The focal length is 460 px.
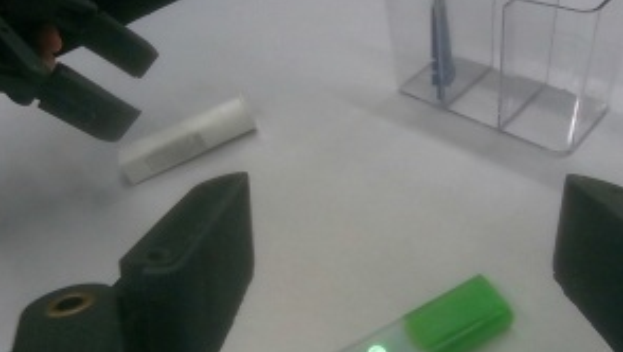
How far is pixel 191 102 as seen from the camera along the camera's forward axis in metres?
0.37

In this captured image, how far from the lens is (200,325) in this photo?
0.07 metres

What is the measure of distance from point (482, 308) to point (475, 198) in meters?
0.07

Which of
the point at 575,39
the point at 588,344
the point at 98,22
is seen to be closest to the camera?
the point at 588,344

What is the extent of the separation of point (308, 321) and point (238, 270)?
13.1 centimetres

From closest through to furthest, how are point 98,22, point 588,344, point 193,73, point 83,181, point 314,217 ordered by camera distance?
point 588,344, point 314,217, point 98,22, point 83,181, point 193,73

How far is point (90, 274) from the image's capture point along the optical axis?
26.6 cm

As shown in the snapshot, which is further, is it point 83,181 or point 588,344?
point 83,181

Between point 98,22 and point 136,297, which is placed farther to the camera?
point 98,22

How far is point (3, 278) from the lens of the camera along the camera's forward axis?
11.00 inches

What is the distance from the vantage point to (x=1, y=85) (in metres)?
0.21

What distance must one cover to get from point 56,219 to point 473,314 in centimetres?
25.9

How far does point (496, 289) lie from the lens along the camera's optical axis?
0.20 metres

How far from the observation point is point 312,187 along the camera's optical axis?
273 millimetres

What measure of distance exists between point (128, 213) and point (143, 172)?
0.03m

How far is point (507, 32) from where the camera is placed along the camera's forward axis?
220 mm

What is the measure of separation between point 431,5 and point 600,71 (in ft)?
0.31

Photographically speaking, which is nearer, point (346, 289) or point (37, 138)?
point (346, 289)

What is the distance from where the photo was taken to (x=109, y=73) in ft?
1.45

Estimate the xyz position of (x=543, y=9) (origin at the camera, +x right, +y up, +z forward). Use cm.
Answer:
(10.6, 7.6, 19.8)

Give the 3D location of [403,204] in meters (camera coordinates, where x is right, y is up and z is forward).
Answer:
(0.051, -0.016, 0.248)

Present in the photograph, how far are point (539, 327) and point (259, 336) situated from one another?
0.12 meters

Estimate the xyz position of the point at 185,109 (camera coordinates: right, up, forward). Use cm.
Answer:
(-9.6, 5.2, 36.9)
